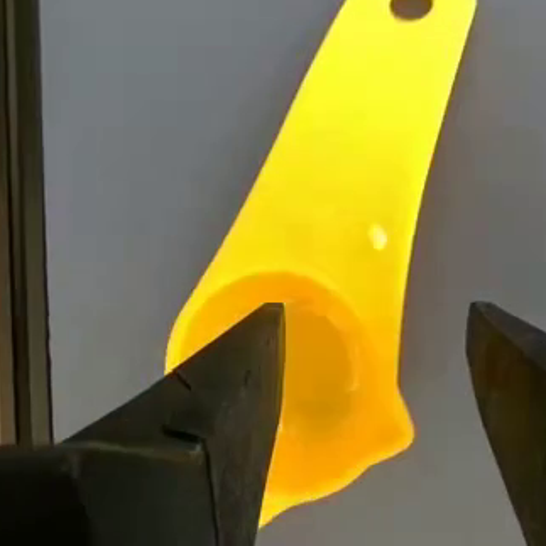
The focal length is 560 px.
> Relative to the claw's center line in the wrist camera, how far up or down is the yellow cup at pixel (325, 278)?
1.4 cm up.
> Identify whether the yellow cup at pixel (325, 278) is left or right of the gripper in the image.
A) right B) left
B)
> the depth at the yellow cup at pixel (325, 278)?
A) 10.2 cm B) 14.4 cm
A)
